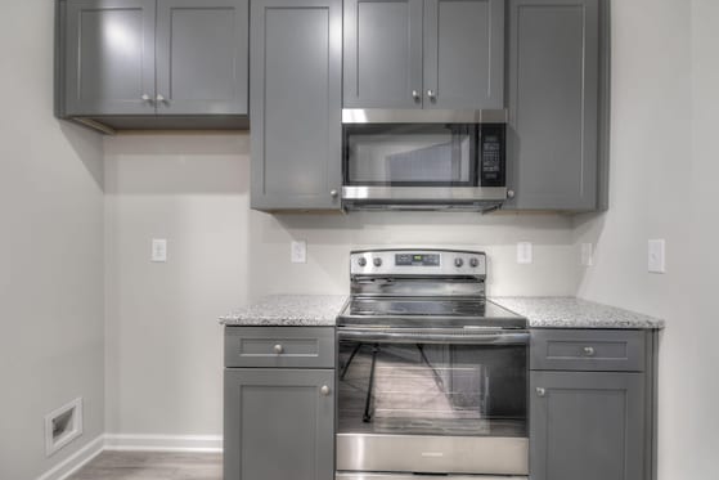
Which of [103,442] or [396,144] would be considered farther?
[103,442]

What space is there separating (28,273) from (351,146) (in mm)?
1556

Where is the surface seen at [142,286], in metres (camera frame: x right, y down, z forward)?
(-1.25, 0.27, 2.44)

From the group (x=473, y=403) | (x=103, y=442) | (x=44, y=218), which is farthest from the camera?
(x=103, y=442)

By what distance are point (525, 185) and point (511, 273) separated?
22.6 inches

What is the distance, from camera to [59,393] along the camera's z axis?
209cm

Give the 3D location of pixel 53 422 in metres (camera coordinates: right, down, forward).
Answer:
(-1.49, 0.89, 2.07)

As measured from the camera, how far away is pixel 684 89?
150 centimetres

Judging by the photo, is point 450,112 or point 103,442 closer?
point 450,112

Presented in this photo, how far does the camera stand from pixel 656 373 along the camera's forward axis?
5.22 ft

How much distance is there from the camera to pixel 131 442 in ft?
7.87

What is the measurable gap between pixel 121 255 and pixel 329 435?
163 centimetres

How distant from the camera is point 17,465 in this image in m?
1.82

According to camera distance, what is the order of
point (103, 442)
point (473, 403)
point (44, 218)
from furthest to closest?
point (103, 442) → point (44, 218) → point (473, 403)

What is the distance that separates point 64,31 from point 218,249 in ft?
4.13

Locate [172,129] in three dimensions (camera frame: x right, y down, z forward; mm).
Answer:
(-1043, -618, 2397)

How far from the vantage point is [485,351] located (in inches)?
66.2

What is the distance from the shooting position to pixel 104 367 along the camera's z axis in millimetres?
2427

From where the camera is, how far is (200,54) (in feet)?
6.73

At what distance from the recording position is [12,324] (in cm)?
182

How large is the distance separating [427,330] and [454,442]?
18.2 inches

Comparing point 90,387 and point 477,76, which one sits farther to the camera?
point 90,387

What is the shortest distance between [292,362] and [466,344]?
0.70 meters
